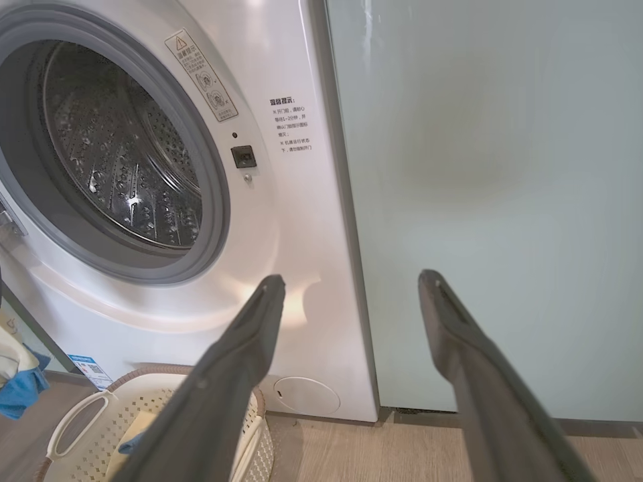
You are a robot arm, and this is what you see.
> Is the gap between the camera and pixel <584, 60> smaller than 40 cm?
yes
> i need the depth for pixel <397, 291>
37.1 cm
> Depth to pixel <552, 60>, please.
22.1 cm
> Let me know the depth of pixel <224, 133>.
33.6 cm
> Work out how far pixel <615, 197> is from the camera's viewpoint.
25.9 cm
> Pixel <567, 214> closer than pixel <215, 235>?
yes
